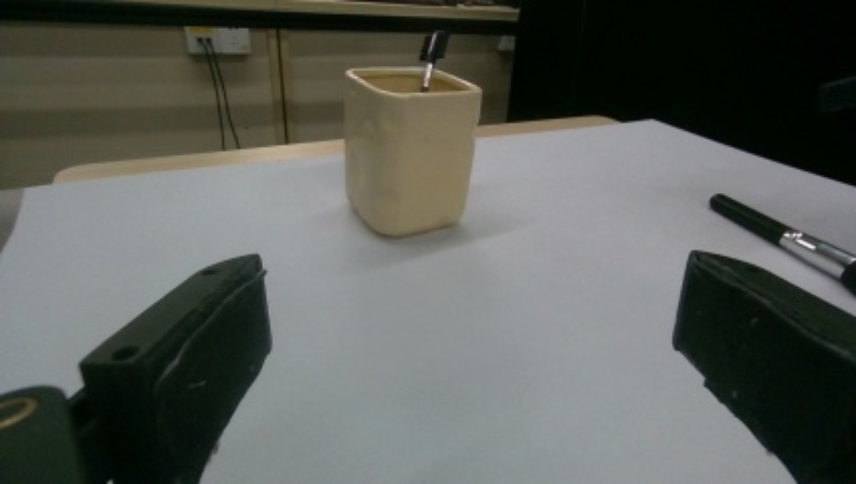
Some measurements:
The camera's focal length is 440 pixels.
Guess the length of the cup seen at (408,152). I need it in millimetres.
133 mm.

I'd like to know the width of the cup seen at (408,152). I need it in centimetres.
9.5 cm.

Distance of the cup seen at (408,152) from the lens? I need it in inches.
11.5 in.

